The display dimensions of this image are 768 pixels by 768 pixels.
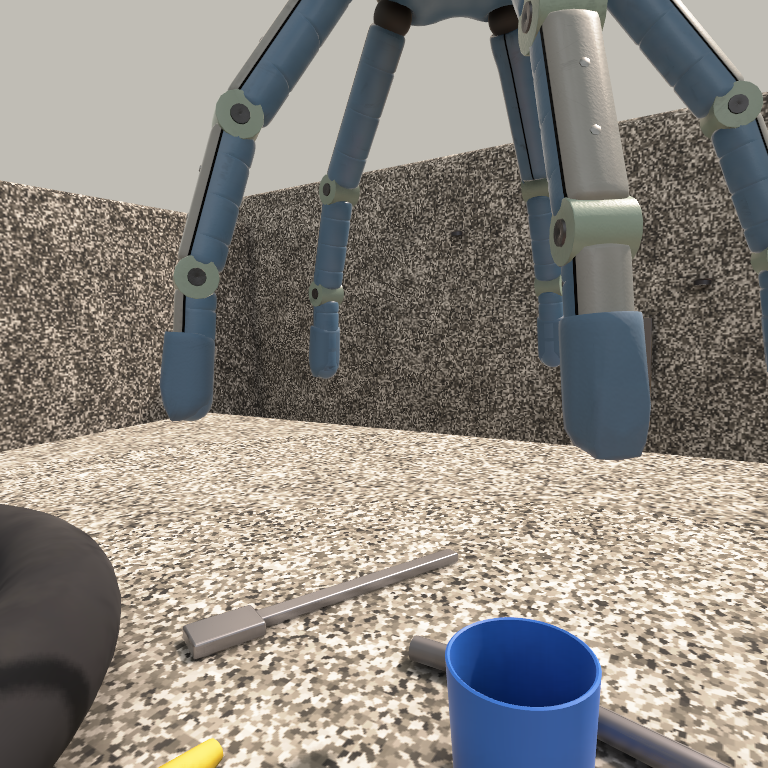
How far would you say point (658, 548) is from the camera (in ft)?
1.504

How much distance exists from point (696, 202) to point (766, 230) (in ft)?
4.172

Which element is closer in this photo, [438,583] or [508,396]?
[438,583]

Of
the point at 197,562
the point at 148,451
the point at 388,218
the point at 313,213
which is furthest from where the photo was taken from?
the point at 313,213

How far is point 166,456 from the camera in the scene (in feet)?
2.745

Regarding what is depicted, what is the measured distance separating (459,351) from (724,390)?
65.7 cm

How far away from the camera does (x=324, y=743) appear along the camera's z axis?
0.258 metres

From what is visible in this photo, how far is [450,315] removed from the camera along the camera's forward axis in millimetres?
1590

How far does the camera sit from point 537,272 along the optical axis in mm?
275

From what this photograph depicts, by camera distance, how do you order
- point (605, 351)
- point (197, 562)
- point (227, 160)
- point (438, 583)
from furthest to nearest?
point (197, 562) → point (438, 583) → point (227, 160) → point (605, 351)

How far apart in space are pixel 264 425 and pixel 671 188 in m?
1.050

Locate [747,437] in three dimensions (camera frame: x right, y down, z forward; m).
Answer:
(0.816, 0.120, 1.242)

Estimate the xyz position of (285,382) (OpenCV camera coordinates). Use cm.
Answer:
(-34.8, -0.5, 195.4)

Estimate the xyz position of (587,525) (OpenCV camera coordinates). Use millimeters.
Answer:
(189, 131, 513)

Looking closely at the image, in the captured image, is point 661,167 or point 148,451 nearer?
point 148,451

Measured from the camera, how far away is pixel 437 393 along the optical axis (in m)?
1.641

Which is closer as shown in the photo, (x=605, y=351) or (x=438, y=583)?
(x=605, y=351)

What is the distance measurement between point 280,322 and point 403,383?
0.527m

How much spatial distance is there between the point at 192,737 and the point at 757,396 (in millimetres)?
1334

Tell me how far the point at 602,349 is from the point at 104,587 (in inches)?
12.14

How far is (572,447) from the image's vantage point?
0.813m

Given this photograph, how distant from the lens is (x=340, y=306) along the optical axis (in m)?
1.790

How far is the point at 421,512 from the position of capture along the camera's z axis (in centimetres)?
56.1
